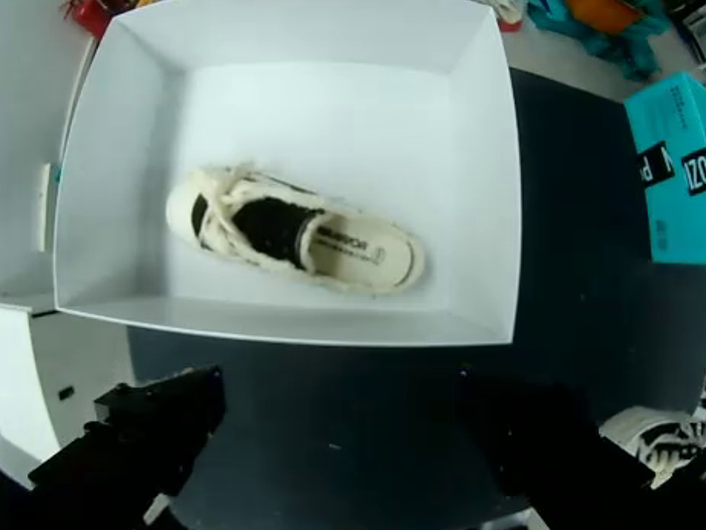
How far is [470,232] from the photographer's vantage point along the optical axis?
0.963 ft

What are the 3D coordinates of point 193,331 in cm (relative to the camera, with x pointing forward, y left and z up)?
(20.0, 10.9, -4.6)

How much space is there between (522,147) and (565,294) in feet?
0.651

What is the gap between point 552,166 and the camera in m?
0.356

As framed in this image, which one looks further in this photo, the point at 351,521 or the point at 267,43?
the point at 351,521

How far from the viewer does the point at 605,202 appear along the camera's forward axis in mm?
363

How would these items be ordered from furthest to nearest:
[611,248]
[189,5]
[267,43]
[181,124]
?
[611,248], [181,124], [267,43], [189,5]

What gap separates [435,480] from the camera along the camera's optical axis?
1.171 feet

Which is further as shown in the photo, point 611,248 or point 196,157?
point 611,248

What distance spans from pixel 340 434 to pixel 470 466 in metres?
0.191

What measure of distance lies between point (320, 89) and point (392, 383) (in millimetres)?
347

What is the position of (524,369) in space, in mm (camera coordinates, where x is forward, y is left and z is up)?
(359, -221, -135)

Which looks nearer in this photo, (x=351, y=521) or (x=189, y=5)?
(x=189, y=5)

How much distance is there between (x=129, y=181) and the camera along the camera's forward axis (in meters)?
0.295

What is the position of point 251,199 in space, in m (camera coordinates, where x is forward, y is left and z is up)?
(0.268, 0.087, 0.056)

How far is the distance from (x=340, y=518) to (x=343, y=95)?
21.66 inches

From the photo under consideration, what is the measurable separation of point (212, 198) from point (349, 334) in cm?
16.0

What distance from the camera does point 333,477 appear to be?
1.146 feet

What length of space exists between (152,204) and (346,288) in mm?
253

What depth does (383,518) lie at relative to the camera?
356mm

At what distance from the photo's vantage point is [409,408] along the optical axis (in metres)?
0.352

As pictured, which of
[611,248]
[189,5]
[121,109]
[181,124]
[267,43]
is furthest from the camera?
[611,248]

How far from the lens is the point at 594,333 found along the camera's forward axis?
1.199 feet
